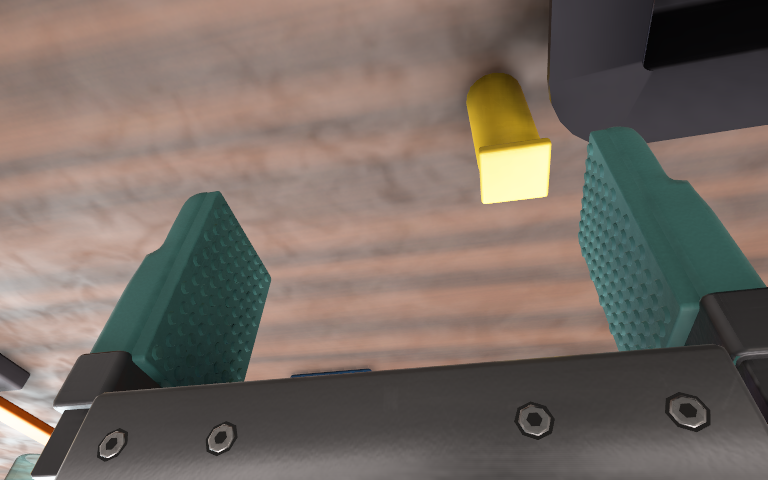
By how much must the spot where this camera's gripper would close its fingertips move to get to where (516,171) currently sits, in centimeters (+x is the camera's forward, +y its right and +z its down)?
(5.9, 4.8, -2.1)

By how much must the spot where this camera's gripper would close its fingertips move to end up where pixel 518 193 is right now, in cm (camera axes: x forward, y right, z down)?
(6.7, 5.1, -1.3)

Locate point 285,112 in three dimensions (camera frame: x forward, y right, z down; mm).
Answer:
(247, -52, -68)

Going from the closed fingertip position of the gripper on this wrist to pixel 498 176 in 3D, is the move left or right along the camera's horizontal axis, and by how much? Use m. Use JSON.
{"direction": "right", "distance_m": 0.041}

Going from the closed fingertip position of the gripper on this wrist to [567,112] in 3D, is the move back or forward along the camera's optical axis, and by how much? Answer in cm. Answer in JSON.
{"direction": "forward", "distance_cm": 5.6}

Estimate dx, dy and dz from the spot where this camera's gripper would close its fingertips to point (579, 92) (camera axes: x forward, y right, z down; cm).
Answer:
(4.9, 7.0, -5.0)

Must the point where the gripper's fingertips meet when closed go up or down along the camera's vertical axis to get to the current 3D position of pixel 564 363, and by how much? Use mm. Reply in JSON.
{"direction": "down", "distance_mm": 24}

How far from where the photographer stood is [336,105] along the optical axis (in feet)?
0.80

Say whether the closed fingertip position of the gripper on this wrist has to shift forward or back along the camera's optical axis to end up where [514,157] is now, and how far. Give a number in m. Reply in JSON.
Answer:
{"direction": "forward", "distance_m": 0.054}

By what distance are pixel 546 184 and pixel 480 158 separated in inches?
1.24

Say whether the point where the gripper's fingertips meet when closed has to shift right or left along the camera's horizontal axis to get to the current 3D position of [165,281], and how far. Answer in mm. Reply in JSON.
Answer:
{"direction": "left", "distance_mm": 55}

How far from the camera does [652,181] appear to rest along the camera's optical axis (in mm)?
92

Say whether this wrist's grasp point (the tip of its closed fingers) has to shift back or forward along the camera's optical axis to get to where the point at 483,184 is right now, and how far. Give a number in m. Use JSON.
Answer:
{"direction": "forward", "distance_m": 0.064}

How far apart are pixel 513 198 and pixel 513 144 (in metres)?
0.03

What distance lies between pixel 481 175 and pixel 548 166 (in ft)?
0.09

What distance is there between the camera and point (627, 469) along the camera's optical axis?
0.05 metres

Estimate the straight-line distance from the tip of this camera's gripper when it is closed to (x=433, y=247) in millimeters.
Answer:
187

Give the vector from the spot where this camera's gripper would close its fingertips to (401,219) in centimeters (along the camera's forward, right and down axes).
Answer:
(16.7, 0.5, -0.6)

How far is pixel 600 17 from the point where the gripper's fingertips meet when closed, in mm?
103

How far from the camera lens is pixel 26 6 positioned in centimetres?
21.3
